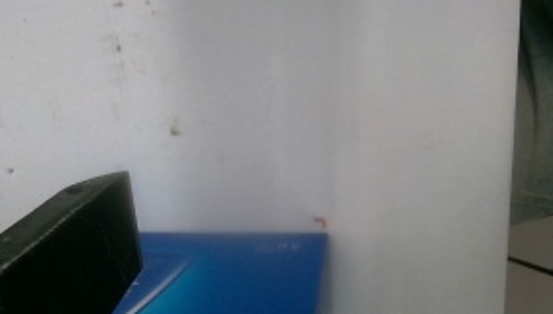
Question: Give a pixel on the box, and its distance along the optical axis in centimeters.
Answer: (222, 307), 24.2 centimetres

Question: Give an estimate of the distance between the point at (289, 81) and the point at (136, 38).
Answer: About 12.2 centimetres

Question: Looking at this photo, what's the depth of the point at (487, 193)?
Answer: About 31.5 centimetres

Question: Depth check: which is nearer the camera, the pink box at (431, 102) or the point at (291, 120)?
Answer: I can't tell, because I don't see any pink box.

